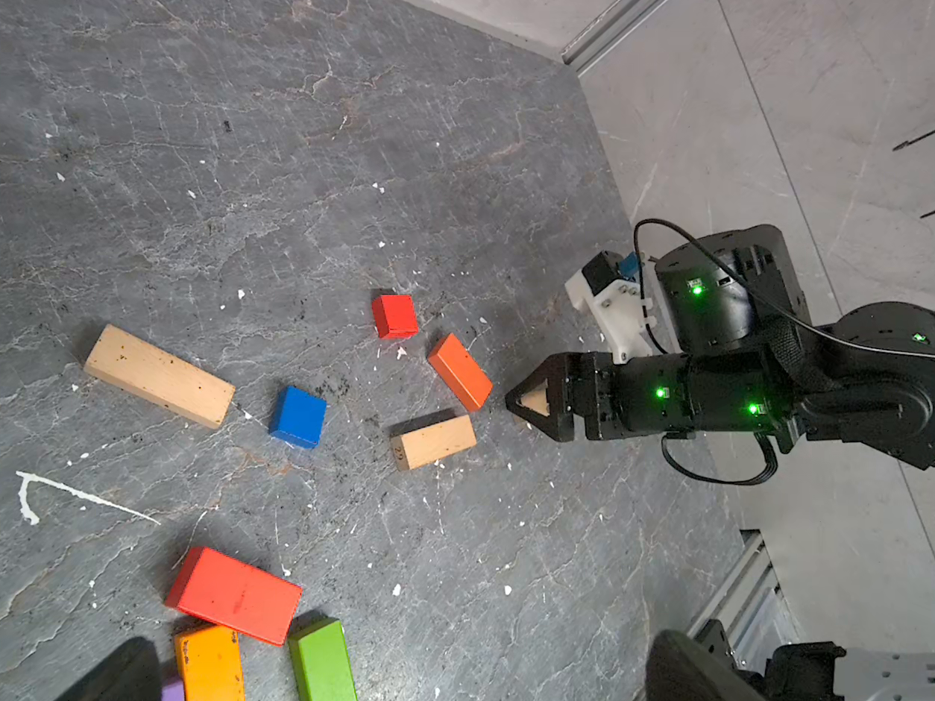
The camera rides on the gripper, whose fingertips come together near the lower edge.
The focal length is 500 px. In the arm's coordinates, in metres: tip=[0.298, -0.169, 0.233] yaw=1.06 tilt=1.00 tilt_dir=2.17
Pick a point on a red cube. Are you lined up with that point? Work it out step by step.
Red cube: at (394, 309)
Spot straight below the gripper: (160, 625)
Offset right in the picture ≈ 0.132 m
Offset up in the picture ≈ 0.210 m
Picture right, in the arm's axes = (cos(yaw), sin(yaw)) = (cos(1.06), sin(1.06)) = (0.489, 0.872)
Picture up, in the arm's axes = (-sin(yaw), cos(yaw)) = (-0.872, 0.489)
Move = offset right · picture right + offset up · picture up = 0.132 · (0.489, 0.872) + 0.210 · (-0.872, 0.489) = (-0.119, 0.218) m
Goal = tip + move = (0.298, -0.169) + (-0.119, 0.218) = (0.179, 0.049) m
Distance to move = √((-0.119)² + 0.218²) = 0.248 m
Lined up (within 0.02 m)? 0.248 ≥ 0.02, so no
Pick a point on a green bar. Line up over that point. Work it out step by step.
Green bar: at (319, 644)
Spot straight below the gripper: (160, 625)
Offset right in the picture ≈ 0.086 m
Offset up in the picture ≈ -0.011 m
Picture right, in the arm's axes = (cos(yaw), sin(yaw)) = (cos(1.06), sin(1.06)) = (0.489, 0.872)
Picture up, in the arm's axes = (-sin(yaw), cos(yaw)) = (-0.872, 0.489)
Move = offset right · picture right + offset up · picture up = 0.086 · (0.489, 0.872) + (-0.011) · (-0.872, 0.489) = (0.052, 0.070) m
Goal = tip + move = (0.298, -0.169) + (0.052, 0.070) = (0.350, -0.099) m
Distance to move = √(0.052² + 0.070²) = 0.087 m
Lined up already (within 0.02 m)? 0.087 ≥ 0.02, so no
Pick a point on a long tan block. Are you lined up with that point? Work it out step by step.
Long tan block: at (140, 368)
Spot straight below the gripper: (160, 625)
Offset right in the picture ≈ -0.034 m
Offset up in the picture ≈ 0.122 m
Picture right, in the arm's axes = (cos(yaw), sin(yaw)) = (cos(1.06), sin(1.06)) = (0.489, 0.872)
Picture up, in the arm's axes = (-sin(yaw), cos(yaw)) = (-0.872, 0.489)
Move = offset right · picture right + offset up · picture up = -0.034 · (0.489, 0.872) + 0.122 · (-0.872, 0.489) = (-0.123, 0.030) m
Goal = tip + move = (0.298, -0.169) + (-0.123, 0.030) = (0.175, -0.139) m
Distance to move = √((-0.123)² + 0.030²) = 0.127 m
Lined up (within 0.02 m)? 0.127 ≥ 0.02, so no
